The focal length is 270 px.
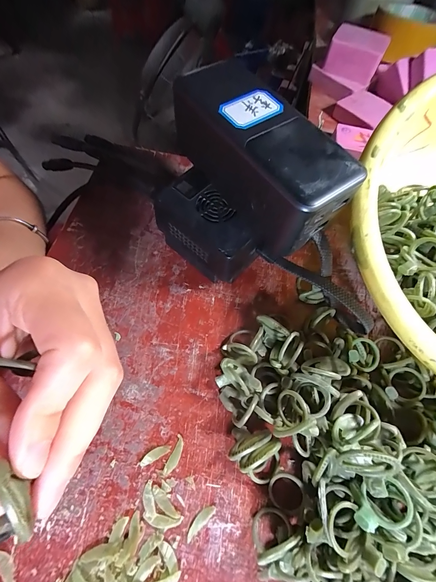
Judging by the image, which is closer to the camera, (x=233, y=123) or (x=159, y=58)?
(x=233, y=123)

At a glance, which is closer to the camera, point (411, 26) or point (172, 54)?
point (411, 26)

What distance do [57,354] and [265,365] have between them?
0.138 metres

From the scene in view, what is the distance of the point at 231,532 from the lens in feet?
0.525

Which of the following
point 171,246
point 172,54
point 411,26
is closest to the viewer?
point 171,246

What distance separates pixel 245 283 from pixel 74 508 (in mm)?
185

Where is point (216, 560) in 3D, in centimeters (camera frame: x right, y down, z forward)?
(-0.1, 15.4, 15.5)

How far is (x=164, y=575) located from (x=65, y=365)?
0.473ft

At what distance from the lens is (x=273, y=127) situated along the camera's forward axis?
0.520 feet

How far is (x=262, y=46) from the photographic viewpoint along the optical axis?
2.021 metres

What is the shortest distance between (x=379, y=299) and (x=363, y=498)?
10.7 cm

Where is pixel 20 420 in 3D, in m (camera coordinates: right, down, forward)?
(-0.063, 0.041, 0.087)

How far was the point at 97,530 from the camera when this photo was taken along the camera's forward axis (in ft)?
0.513

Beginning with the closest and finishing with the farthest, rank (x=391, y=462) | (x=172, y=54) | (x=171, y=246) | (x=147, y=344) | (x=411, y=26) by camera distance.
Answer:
(x=391, y=462) < (x=147, y=344) < (x=171, y=246) < (x=411, y=26) < (x=172, y=54)

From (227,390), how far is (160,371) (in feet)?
0.163

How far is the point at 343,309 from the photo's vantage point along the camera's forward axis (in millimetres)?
214

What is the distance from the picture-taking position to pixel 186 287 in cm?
22.2

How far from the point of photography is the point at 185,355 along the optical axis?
0.200 metres

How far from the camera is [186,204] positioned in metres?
0.197

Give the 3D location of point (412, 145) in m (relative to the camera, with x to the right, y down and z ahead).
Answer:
(0.153, -0.114, 0.214)

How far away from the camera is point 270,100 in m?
0.165

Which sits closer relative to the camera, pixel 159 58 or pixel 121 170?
pixel 121 170

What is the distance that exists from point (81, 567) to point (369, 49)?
56.6 cm
